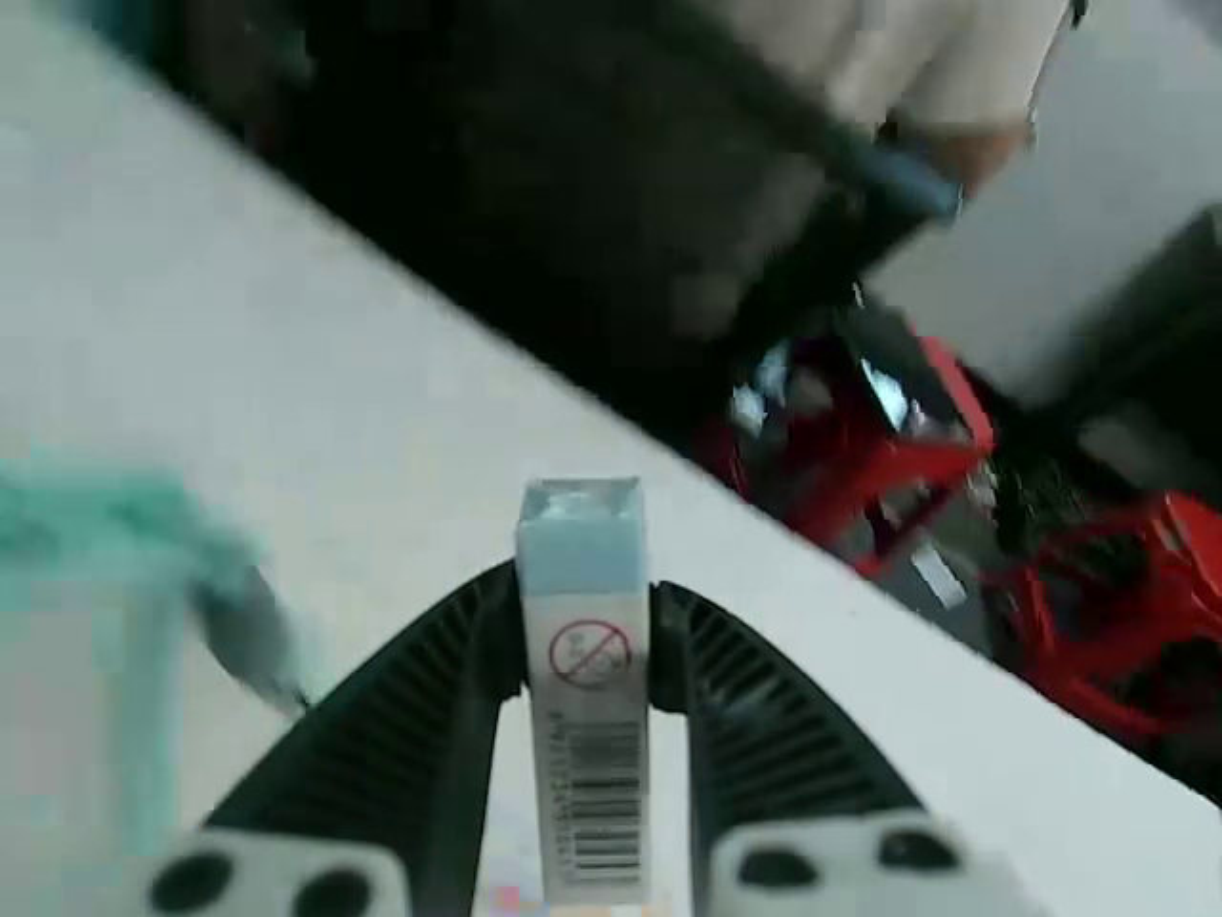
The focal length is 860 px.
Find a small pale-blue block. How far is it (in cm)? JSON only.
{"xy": [583, 660], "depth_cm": 12.6}
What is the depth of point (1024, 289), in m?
2.071
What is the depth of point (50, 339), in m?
0.382
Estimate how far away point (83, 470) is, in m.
0.360
